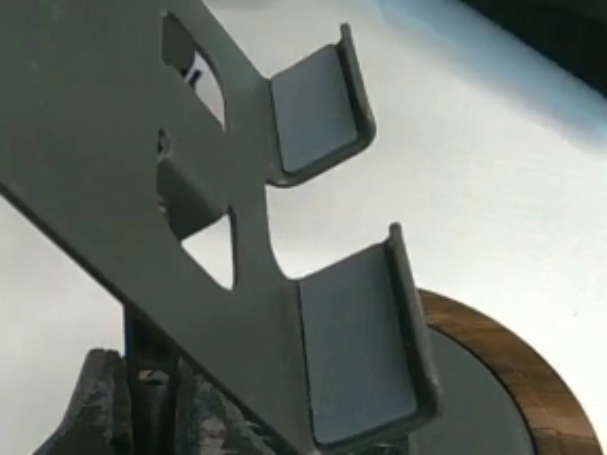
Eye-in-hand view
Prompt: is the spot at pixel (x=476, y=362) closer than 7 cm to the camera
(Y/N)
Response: N

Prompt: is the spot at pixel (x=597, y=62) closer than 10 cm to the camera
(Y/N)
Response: N

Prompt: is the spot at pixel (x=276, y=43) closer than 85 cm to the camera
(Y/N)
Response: Y

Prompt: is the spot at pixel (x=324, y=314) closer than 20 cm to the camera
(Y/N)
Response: Y

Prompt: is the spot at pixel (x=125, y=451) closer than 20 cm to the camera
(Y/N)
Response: Y

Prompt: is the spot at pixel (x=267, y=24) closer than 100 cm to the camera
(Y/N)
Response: Y

